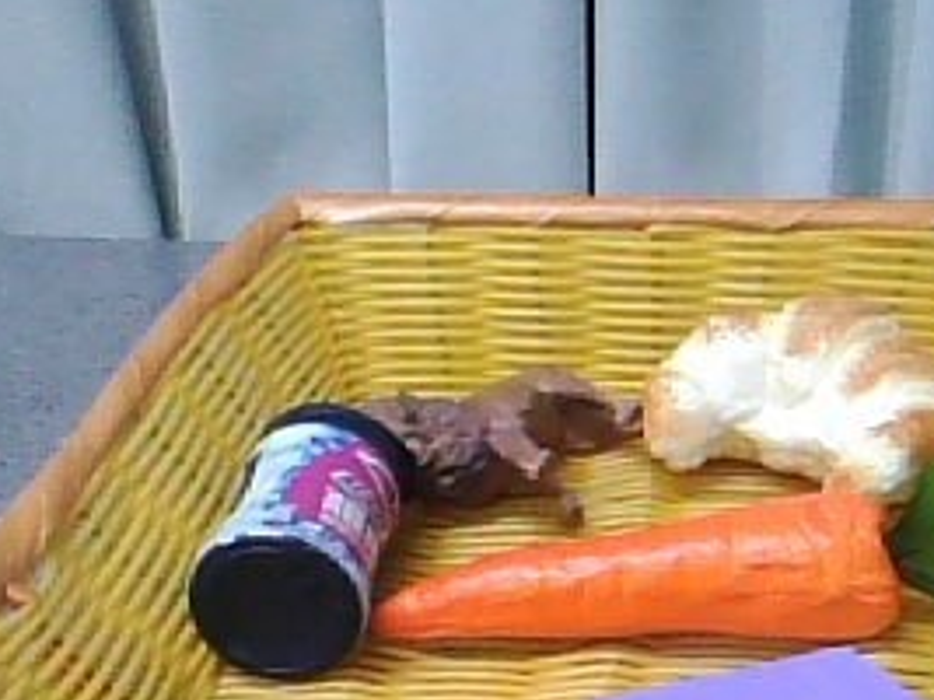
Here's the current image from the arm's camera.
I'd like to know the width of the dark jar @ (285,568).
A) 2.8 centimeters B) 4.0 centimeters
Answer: B) 4.0 centimeters
